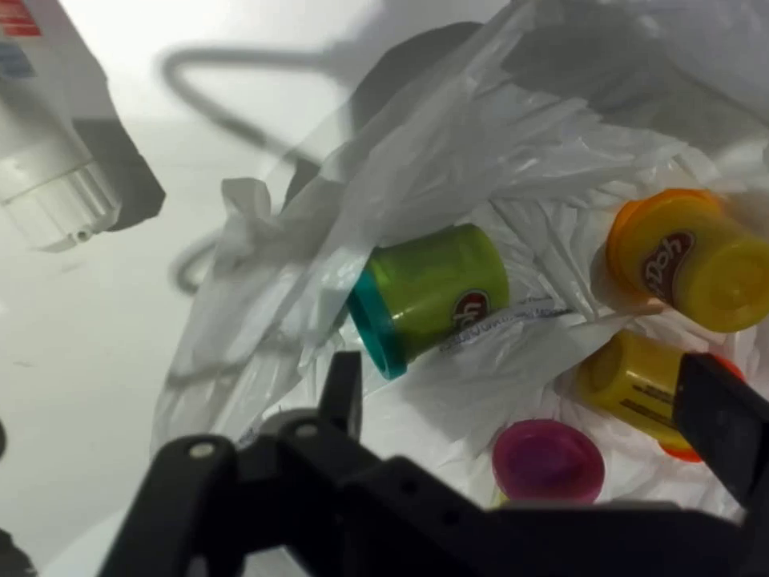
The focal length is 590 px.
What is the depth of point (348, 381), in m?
0.137
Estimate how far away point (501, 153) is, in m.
0.210
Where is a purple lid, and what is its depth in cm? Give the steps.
Location: (548, 459)
Edge pixels: (492, 458), (603, 463)
Size in pixels = sqrt((603 - 492)**2 + (463 - 458)**2) = 111 px
Real size ~ 5.1 cm
Depth = focal length * real size / size in pixels = 590 * 5.1 / 111 = 27.1 cm
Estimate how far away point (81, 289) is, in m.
0.238
